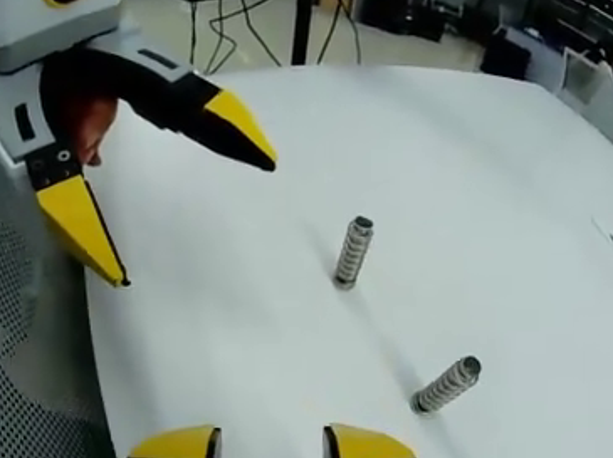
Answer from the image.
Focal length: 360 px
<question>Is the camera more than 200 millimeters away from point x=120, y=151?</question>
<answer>Yep.</answer>
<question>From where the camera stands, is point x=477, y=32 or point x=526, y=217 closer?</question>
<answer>Point x=526, y=217.</answer>
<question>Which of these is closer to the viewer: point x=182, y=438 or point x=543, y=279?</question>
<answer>Point x=182, y=438.</answer>
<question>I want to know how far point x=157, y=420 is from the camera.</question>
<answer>Approximately 163 millimeters.</answer>
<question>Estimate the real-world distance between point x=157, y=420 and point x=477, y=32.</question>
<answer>Approximately 5503 millimeters.</answer>
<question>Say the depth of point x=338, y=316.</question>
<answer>Approximately 228 millimeters.</answer>
